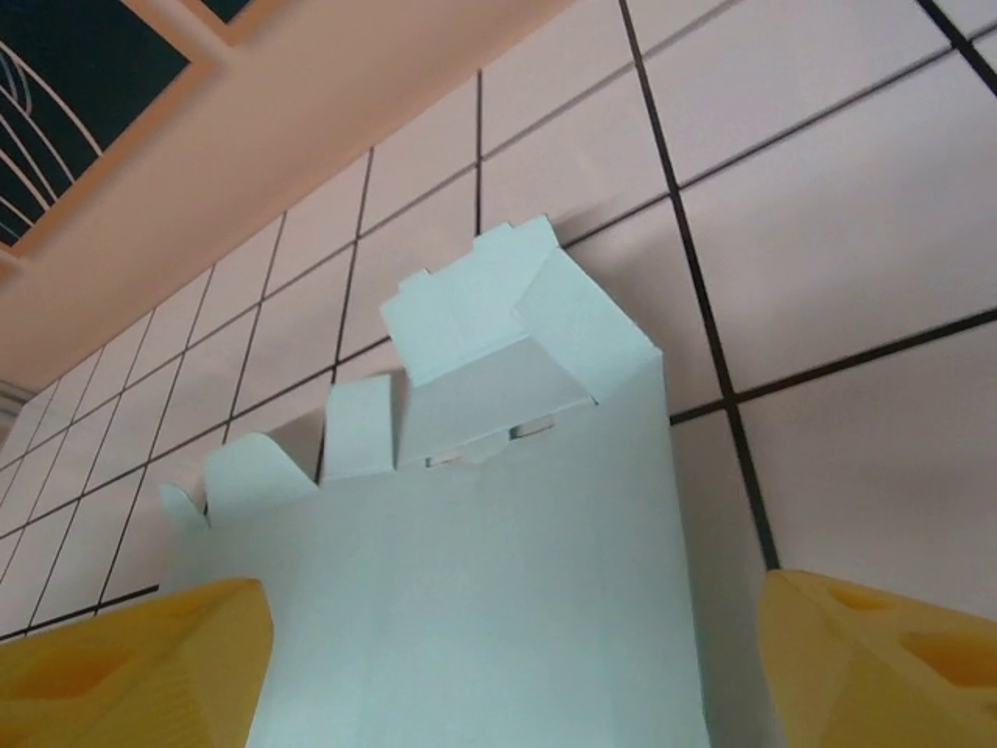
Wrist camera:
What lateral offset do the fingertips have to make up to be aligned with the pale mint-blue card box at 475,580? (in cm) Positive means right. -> -1.0
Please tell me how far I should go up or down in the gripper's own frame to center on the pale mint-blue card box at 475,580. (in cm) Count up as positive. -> -8.8
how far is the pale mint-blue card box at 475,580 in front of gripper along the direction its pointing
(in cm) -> 9.5
